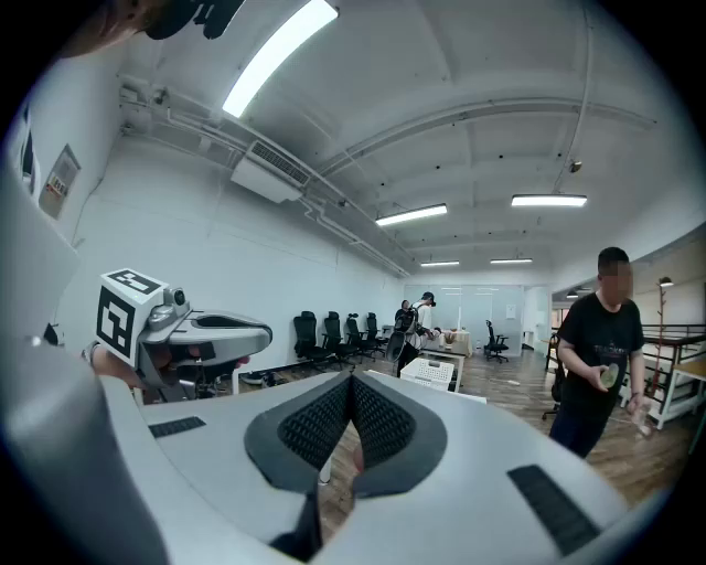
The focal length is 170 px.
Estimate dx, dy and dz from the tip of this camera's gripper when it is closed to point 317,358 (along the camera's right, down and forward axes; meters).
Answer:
(-0.585, 1.119, 2.418)

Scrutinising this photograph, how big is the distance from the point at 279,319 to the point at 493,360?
546.6 cm

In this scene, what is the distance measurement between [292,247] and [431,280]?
5022 millimetres

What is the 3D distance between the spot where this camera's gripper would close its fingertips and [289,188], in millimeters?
2465

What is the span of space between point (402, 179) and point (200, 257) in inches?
133.69

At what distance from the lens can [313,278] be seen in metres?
3.209

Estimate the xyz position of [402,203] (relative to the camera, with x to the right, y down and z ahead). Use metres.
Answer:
(1.067, -1.816, 3.391)

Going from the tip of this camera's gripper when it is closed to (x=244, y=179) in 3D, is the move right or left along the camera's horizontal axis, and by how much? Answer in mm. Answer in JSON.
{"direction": "left", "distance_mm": 1420}

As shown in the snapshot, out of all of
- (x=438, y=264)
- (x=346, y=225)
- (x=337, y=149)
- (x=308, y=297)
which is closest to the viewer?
(x=337, y=149)

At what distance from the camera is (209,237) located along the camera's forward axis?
1776 mm

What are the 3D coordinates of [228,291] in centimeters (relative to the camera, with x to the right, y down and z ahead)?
(-173.7, 8.9, 199.6)

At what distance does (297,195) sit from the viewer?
2156 millimetres

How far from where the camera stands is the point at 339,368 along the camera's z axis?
10.162ft

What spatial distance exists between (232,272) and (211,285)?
1.130ft

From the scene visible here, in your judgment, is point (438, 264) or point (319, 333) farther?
point (438, 264)

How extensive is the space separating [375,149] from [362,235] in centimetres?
246.7

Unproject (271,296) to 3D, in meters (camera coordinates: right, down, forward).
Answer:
(-1.319, 0.174, 2.515)

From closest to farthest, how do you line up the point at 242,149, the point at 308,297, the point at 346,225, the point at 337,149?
the point at 242,149 < the point at 337,149 < the point at 308,297 < the point at 346,225

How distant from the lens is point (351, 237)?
3.430 metres

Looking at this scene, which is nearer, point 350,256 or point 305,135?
point 305,135

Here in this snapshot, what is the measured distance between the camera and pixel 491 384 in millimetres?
2284

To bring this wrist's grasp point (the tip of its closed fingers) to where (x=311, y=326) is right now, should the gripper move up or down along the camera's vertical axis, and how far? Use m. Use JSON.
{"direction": "down", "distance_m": 0.685}

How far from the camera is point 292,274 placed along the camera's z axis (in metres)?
2.840

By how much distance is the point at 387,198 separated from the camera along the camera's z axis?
3.260m

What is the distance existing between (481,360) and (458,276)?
9.348 ft

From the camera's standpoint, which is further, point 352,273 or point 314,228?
point 352,273

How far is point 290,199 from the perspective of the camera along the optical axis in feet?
7.336
